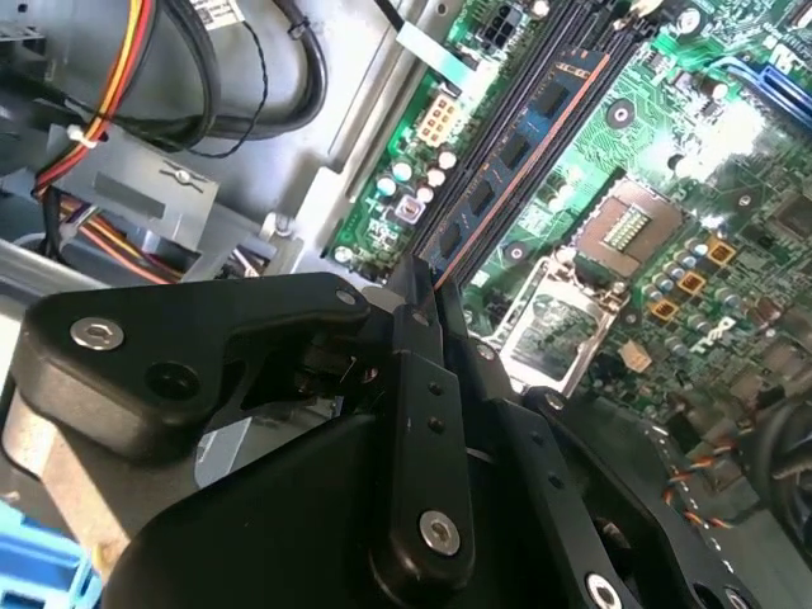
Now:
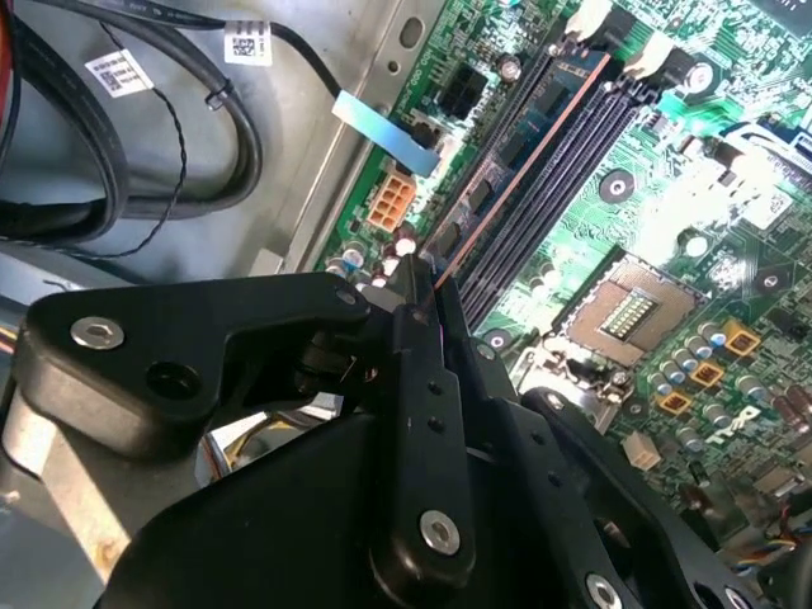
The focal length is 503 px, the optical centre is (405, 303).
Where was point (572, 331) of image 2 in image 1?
[580, 243]
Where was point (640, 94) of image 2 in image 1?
[642, 29]
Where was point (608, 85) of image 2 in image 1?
[617, 23]
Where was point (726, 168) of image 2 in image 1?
[709, 99]
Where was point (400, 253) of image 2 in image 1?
[443, 165]
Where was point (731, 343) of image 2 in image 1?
[712, 253]
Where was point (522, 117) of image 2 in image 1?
[546, 52]
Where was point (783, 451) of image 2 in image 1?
[754, 359]
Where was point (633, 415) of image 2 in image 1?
[629, 324]
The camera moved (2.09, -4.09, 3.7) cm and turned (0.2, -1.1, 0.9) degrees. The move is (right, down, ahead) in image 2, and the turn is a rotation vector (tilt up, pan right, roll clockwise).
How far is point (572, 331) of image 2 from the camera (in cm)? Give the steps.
In image 1: (580, 243)
Lens distortion: small
Corrected for the turn = (580, 243) rotated by (-0.2, 1.1, -0.9) degrees = (590, 242)
Disparity in y = 242 - 331 = -89 px
Pixels from centre = 242 - 303 = -61 px
Depth = (focal length * move down - pixels from centre * move ahead) / disparity = (503 * (-4.09) - (-61) * 3.7) / (-89) = (-2057.27 - (-225.7)) / (-89) = -1831.57 / (-89) = 20.6 cm
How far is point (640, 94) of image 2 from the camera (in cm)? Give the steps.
In image 1: (642, 29)
Lens distortion: small
Corrected for the turn = (642, 29) rotated by (-0.2, 1.1, -0.9) degrees = (649, 25)
Disparity in y = 25 - 94 = -69 px
Pixels from centre = 25 - 303 = -278 px
Depth = (focal length * move down - pixels from centre * move ahead) / disparity = (503 * (-4.09) - (-278) * 3.7) / (-69) = (-2057.27 - (-1028.6)) / (-69) = -1028.67 / (-69) = 14.9 cm
